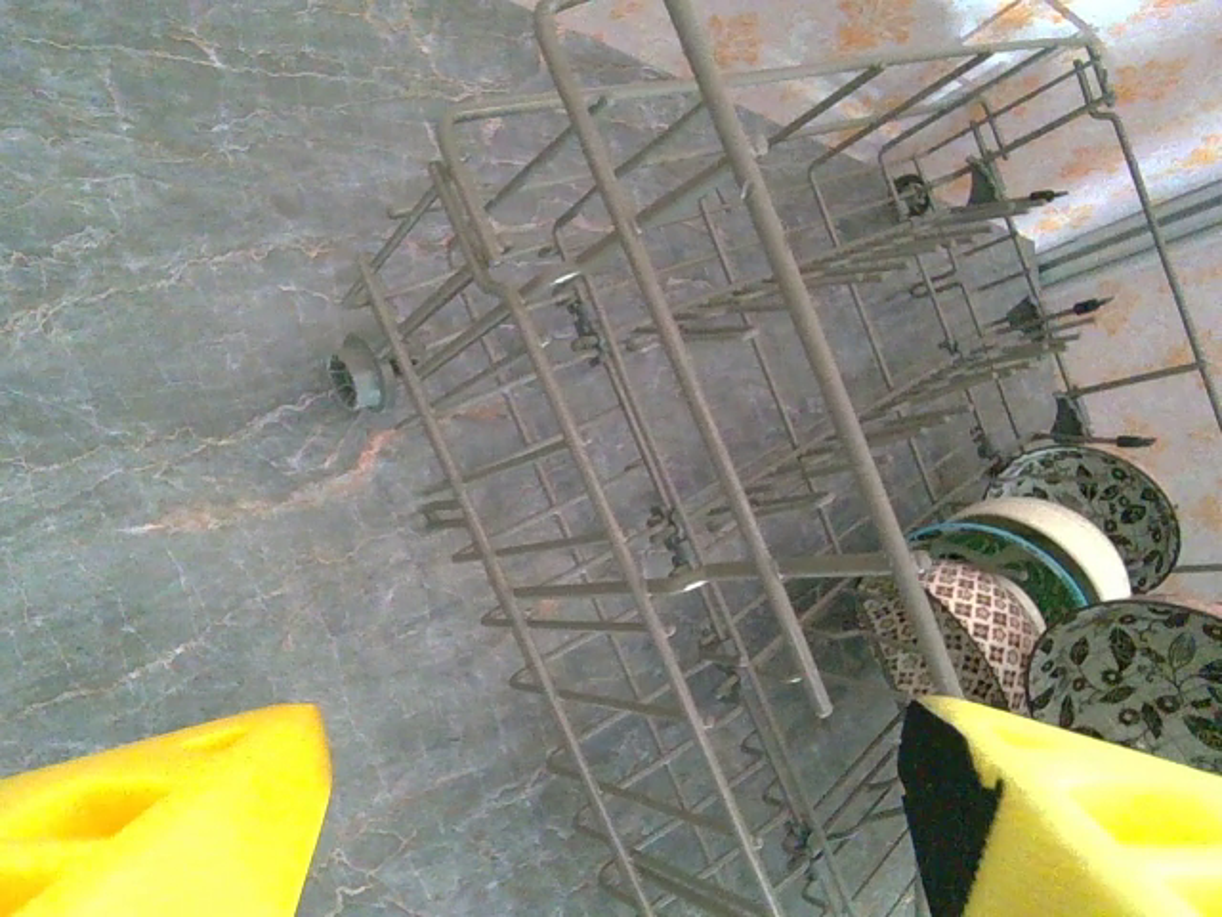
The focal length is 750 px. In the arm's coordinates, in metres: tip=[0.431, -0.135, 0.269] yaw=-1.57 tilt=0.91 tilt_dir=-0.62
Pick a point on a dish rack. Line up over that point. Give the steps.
Dish rack: at (642, 371)
Where the gripper would land: (239, 679)
Offset right in the image ≈ 0.197 m
Offset up in the image ≈ 0.167 m
Image right, in the arm's axes = (cos(yaw), sin(yaw)) = (cos(-1.57), sin(-1.57)) = (0.001, -1.000)
Image up, in the arm's axes = (-sin(yaw), cos(yaw)) = (1.000, 0.001)
Move = offset right × image right + offset up × image up = 0.197 × (0.001, -1.000) + 0.167 × (1.000, 0.001) = (0.167, -0.197) m
New position = tip + move = (0.431, -0.135) + (0.167, -0.197) = (0.598, -0.332) m
Length of the move = √(0.167² + (-0.197)²) = 0.258 m
Lined up already (within 0.02 m)? 0.258 ≥ 0.02, so no
